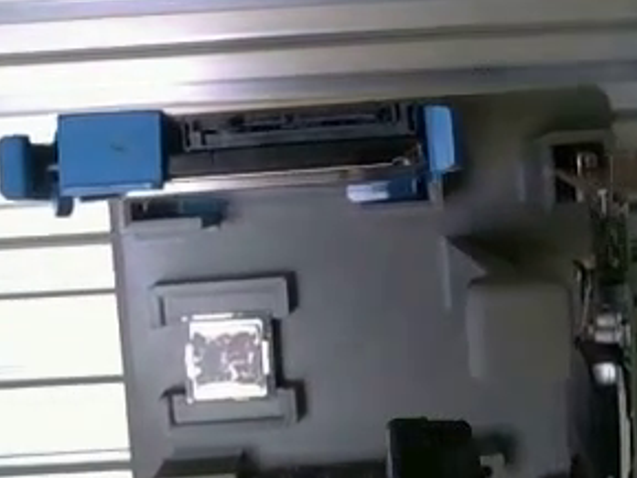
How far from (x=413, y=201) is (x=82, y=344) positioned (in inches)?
6.28

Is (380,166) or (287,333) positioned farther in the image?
(287,333)

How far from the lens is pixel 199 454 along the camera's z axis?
0.38m

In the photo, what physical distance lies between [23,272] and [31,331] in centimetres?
2.6

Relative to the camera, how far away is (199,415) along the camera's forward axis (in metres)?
0.37

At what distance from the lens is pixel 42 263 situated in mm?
385

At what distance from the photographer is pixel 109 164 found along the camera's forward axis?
220 millimetres

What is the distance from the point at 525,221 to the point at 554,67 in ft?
0.22

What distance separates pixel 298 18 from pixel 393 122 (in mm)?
166

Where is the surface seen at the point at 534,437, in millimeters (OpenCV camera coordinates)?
(93, 85, 373)

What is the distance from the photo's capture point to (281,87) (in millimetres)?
374

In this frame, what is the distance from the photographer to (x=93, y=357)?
1.269 feet

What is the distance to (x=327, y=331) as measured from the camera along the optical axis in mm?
374

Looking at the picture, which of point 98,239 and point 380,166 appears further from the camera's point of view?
point 98,239

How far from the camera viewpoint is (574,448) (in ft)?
1.10

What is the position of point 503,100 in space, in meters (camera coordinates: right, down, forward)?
(0.079, -0.059, 0.365)

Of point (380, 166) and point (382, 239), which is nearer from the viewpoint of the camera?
point (380, 166)

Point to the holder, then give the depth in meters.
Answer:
[366, 313], 0.372 meters
